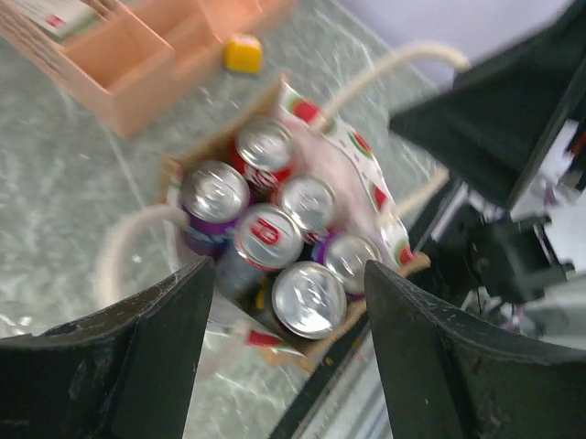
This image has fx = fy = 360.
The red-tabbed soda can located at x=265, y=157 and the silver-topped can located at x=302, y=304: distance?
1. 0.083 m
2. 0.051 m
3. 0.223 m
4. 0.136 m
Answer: 4. 0.136 m
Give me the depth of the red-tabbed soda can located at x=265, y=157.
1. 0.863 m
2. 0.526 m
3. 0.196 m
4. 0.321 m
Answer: 4. 0.321 m
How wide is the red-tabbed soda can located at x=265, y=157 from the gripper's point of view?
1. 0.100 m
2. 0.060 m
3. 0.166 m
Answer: 2. 0.060 m
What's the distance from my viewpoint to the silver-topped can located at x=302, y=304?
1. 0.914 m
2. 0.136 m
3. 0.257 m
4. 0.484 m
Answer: 3. 0.257 m
